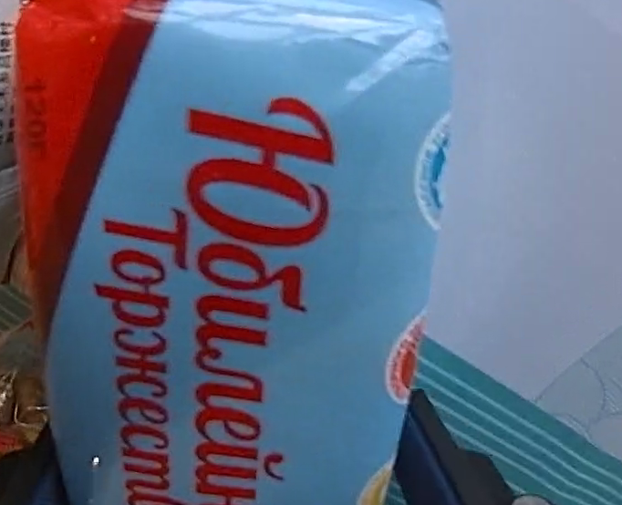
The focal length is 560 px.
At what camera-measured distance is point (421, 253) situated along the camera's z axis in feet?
0.240

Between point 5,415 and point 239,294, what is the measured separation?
0.254 ft

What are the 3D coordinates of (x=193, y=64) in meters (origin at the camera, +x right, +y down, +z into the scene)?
(-0.013, -0.021, 0.059)

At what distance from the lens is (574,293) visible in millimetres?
113

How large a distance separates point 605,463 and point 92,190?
13.8cm

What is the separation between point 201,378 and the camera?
0.246ft

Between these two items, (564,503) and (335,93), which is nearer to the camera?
(335,93)

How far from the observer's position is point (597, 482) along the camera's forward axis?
0.422ft

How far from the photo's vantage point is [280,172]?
6.5 centimetres

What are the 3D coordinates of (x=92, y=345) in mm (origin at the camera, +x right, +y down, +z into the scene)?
(-30, 13, 71)

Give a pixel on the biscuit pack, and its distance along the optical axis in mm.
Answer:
(242, 282), 70 mm

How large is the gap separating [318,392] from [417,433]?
0.104 feet

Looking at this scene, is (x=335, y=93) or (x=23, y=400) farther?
(x=23, y=400)

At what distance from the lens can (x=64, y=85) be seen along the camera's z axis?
5.7cm

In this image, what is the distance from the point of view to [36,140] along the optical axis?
0.059m

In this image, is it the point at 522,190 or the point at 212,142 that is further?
the point at 522,190

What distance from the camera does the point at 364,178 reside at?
0.220 feet

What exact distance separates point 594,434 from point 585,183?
0.210 ft
